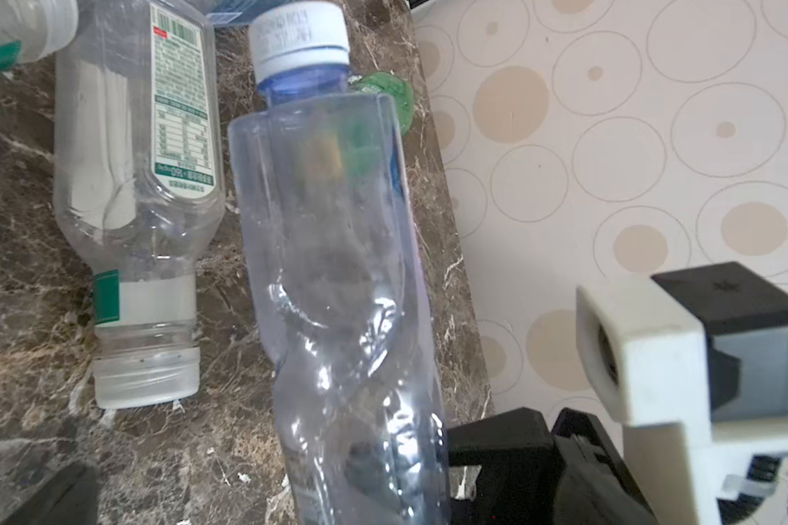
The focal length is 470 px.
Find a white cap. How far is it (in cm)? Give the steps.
Position in the image: (299, 34)
Opposite edges: (250, 47), (346, 28)
Span in pixels = √((346 − 250)² + (47 − 28)²) = 98 px
Physical span ≈ 2.8 cm
Depth = focal length × physical span / span in pixels = 470 × 2.8 / 98 = 13.4 cm
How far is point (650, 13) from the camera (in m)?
0.588
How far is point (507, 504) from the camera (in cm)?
18.4
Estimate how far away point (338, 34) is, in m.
0.134
